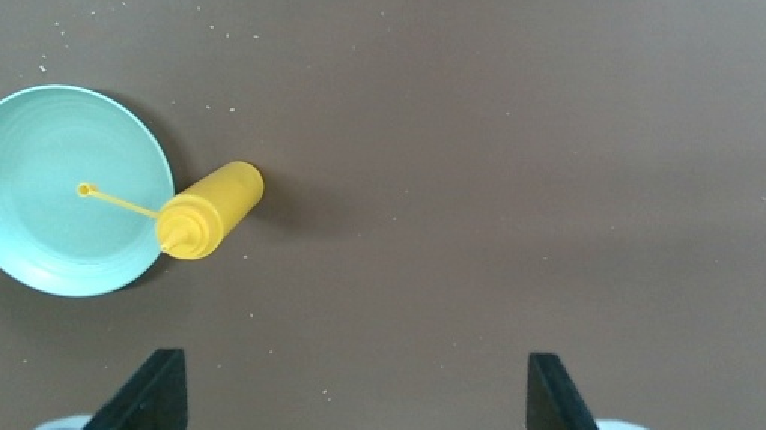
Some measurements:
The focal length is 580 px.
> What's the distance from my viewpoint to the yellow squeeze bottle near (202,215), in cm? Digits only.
40.8
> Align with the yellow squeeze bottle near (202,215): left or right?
left
